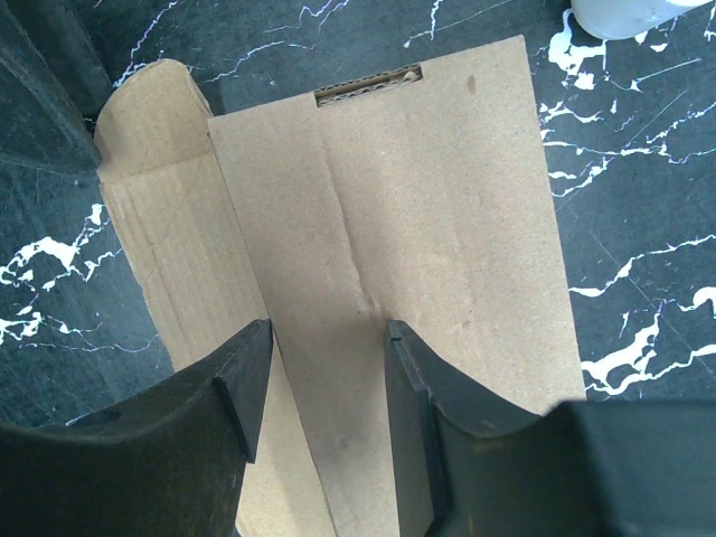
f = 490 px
In camera coordinates, the spot at column 432, row 265 has a depth of 14.5 cm.
Straight-line distance, the spot at column 294, row 320 to the spot at column 432, row 265: 4.4 cm.
The estimated distance from the spot at column 55, row 212 to the spot at column 140, row 324 is 5.3 cm.
The range from the camera to the spot at column 371, row 104 is 13.3 cm.
The z-distance from the camera to the spot at column 391, row 264 is 14.5 cm.
